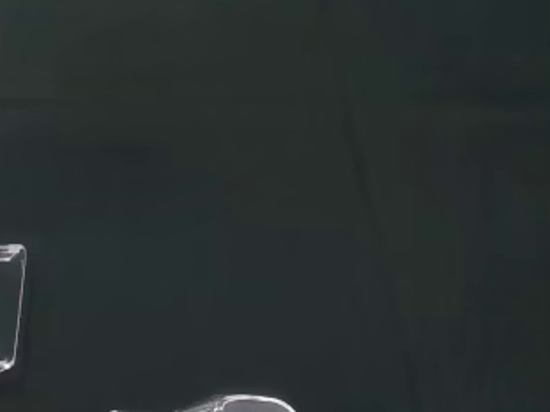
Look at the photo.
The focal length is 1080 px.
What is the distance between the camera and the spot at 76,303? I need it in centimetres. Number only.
64.5
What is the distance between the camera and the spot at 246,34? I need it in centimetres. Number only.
86.1
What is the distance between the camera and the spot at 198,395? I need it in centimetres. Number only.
60.3
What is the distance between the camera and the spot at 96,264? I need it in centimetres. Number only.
66.8
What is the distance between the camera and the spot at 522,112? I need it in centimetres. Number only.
80.6
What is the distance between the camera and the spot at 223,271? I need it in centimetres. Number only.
67.2
